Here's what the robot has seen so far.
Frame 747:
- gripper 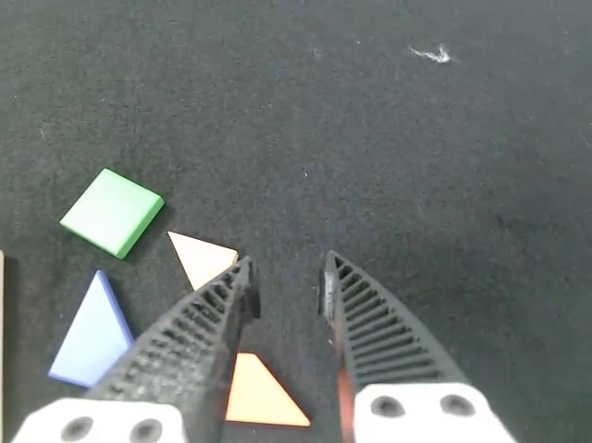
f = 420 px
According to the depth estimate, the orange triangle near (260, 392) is 17 cm from the camera.
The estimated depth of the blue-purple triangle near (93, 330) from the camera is 18 cm.
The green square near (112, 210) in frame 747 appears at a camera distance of 20 cm.
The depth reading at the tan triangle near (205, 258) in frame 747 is 20 cm.
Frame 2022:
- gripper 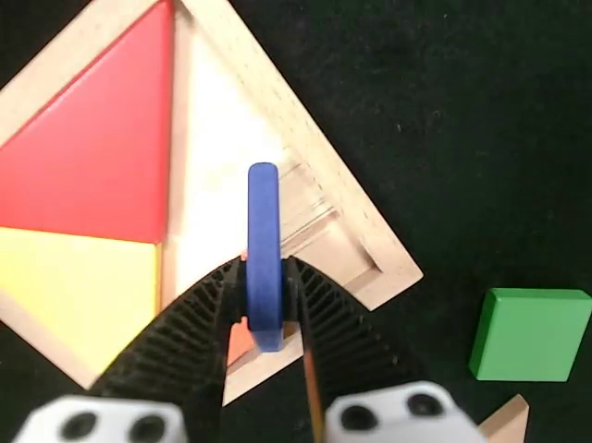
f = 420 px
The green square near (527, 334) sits 15 cm from the camera.
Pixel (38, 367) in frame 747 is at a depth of 18 cm.
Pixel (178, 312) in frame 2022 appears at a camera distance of 10 cm.
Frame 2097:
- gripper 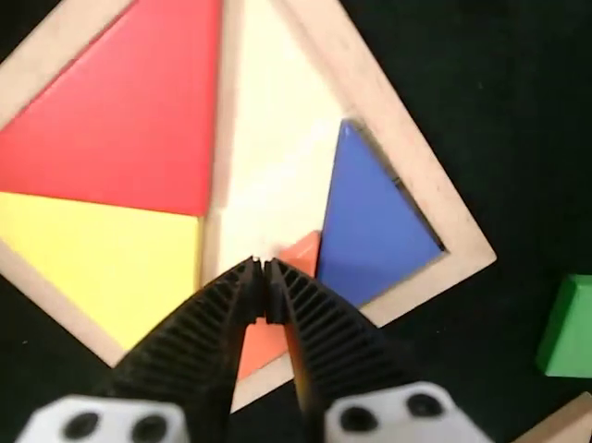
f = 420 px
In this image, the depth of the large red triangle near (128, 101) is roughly 11 cm.
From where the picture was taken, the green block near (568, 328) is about 13 cm away.
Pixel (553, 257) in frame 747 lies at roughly 20 cm from the camera.
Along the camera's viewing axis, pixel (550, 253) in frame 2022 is 15 cm out.
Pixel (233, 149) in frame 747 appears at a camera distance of 23 cm.
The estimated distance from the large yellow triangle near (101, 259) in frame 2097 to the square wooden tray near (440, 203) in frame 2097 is 10 cm.
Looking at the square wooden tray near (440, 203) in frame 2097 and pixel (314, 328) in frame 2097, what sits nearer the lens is pixel (314, 328) in frame 2097.
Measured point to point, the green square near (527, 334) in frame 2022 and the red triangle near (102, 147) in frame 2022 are 15 cm apart.
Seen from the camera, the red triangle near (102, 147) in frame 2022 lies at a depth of 12 cm.
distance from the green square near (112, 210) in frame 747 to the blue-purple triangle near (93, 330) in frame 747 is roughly 6 cm
